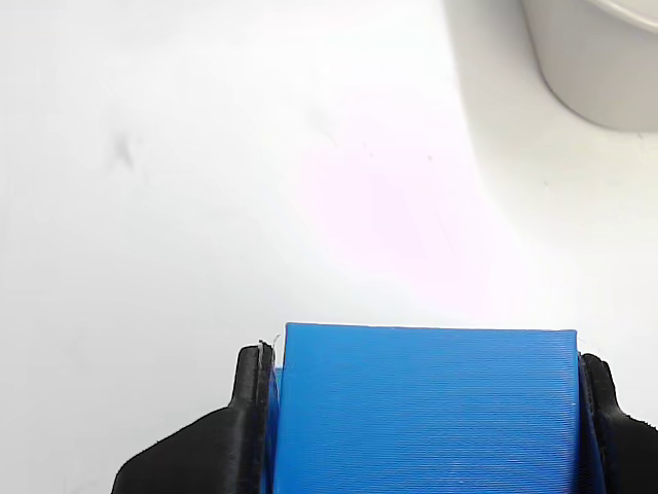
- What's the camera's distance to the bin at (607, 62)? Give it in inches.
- The camera is 10.7 in from the bin at (607, 62).
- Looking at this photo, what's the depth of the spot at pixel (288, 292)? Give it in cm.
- 26.7 cm.
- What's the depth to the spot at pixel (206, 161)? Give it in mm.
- I'd estimate 293 mm.
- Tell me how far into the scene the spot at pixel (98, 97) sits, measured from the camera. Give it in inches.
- The depth is 12.2 in.
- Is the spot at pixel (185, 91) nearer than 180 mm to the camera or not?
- No
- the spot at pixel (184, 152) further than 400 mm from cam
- No
